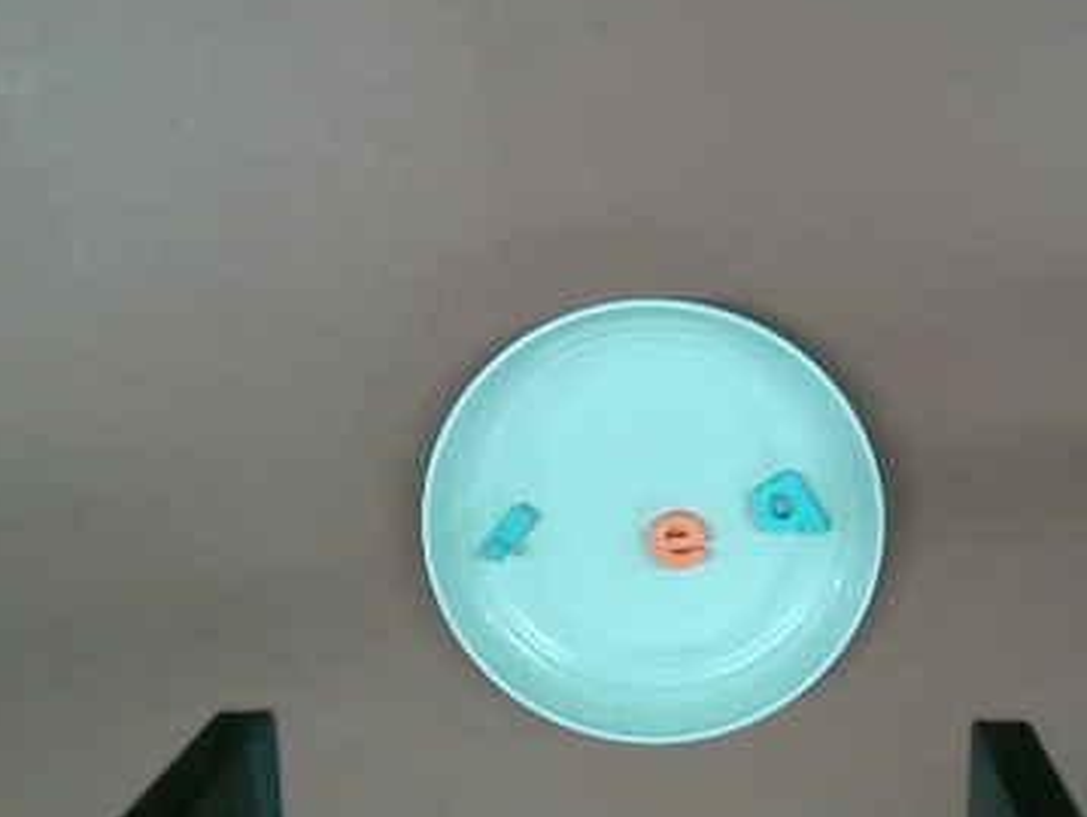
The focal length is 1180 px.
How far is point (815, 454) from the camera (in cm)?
51.6
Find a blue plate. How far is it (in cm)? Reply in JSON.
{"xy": [626, 417], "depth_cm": 51.7}
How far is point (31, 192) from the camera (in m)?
0.51
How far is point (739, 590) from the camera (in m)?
0.53
